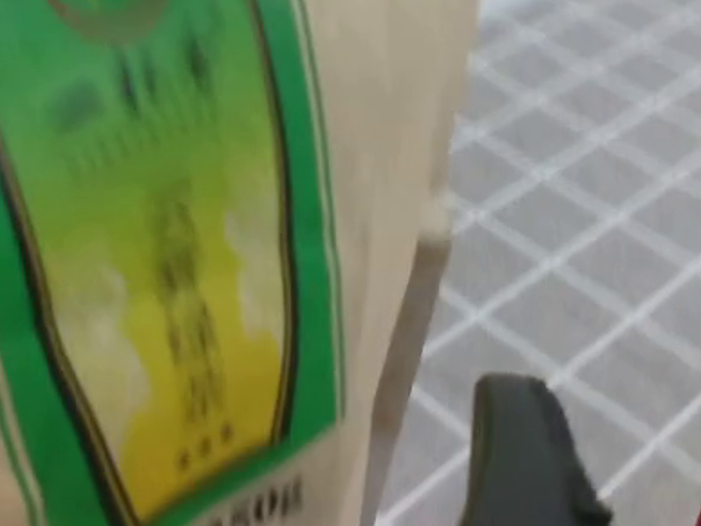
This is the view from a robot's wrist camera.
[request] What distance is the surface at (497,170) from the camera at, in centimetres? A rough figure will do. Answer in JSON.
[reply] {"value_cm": 48}
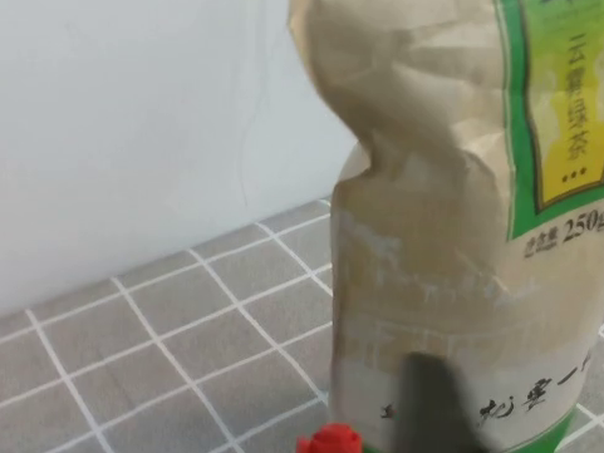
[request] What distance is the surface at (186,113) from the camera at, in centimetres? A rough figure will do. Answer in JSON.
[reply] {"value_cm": 40}
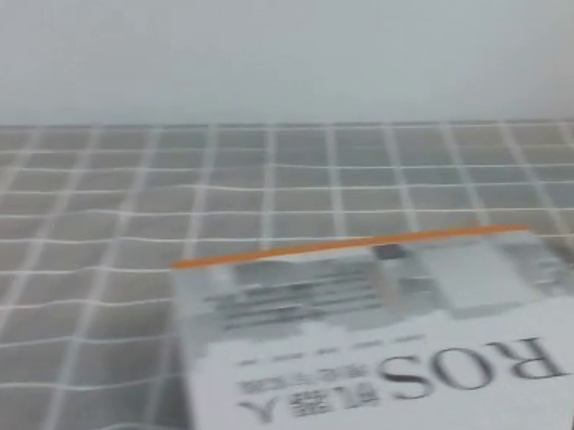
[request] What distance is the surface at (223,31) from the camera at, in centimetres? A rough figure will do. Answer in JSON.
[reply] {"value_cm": 73}
